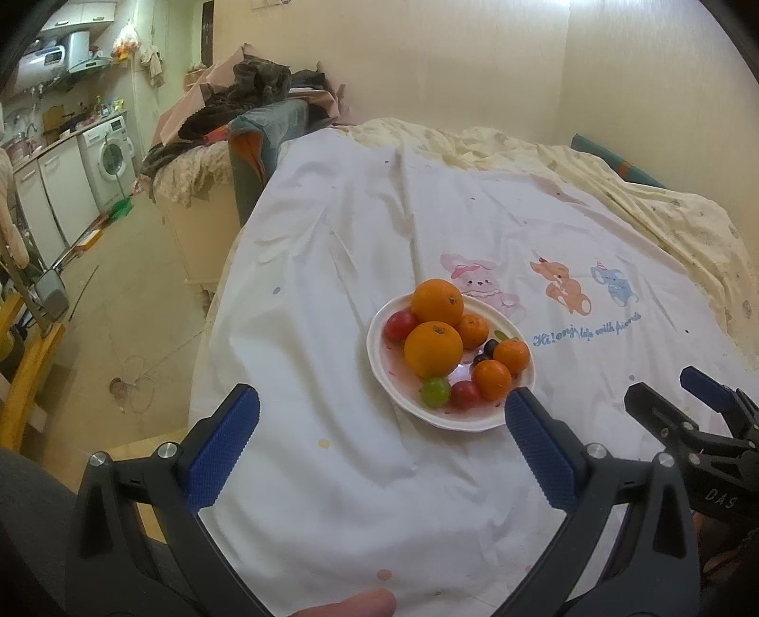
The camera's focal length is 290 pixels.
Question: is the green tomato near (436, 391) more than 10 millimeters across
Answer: yes

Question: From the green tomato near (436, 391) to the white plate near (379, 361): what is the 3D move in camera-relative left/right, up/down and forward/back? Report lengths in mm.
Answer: left 54 millimeters, up 26 millimeters, forward 22 millimeters

